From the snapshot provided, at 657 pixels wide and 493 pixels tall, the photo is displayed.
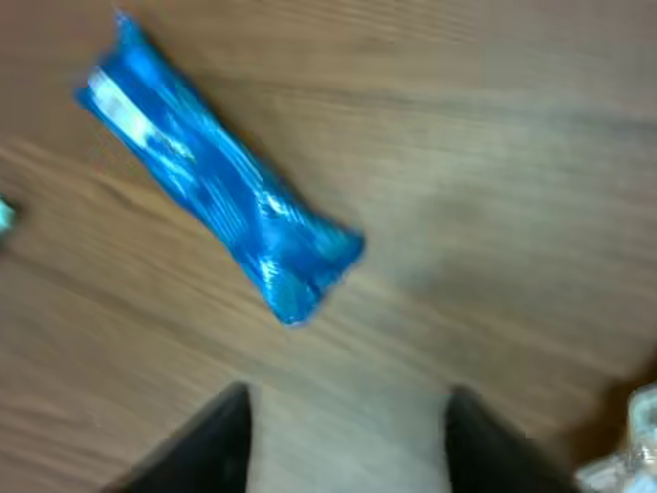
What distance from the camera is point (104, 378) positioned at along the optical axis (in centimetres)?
30.2

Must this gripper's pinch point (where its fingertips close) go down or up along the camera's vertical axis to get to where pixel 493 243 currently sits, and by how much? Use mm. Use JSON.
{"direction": "up", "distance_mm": 36}

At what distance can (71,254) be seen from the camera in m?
0.30

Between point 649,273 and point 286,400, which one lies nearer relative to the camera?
point 649,273

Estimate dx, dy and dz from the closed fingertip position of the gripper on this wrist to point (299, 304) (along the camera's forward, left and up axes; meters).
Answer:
(0.142, 0.019, 0.004)

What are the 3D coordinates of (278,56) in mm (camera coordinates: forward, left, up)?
(252, 28, 108)

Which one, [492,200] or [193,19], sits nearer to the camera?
[492,200]

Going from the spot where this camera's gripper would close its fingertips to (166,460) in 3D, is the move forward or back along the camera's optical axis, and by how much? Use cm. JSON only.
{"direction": "back", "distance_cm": 3.2}

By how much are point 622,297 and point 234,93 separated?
0.23 metres

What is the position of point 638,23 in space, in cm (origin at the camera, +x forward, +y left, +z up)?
(20.0, -14.6, 10.4)

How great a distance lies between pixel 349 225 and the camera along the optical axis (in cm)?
24.6

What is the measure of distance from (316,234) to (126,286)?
14.1 cm

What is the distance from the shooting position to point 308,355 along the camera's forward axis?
258 mm

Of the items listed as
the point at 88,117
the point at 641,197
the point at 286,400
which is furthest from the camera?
the point at 88,117

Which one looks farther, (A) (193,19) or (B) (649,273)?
(A) (193,19)

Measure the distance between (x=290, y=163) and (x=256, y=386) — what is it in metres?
0.13

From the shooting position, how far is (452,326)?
0.23 meters

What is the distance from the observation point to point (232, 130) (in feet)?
0.86

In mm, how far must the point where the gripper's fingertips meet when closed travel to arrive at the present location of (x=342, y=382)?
164

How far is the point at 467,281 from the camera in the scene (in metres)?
0.23

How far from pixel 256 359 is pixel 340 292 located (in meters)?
0.07

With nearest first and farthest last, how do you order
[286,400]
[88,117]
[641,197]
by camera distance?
[641,197]
[286,400]
[88,117]

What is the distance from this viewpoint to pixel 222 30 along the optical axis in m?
0.26

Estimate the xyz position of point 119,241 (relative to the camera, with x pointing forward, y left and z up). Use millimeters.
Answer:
(291, 134, 3)

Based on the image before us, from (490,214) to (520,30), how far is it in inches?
3.62

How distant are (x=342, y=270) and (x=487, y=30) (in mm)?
144

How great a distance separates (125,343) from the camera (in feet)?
0.97
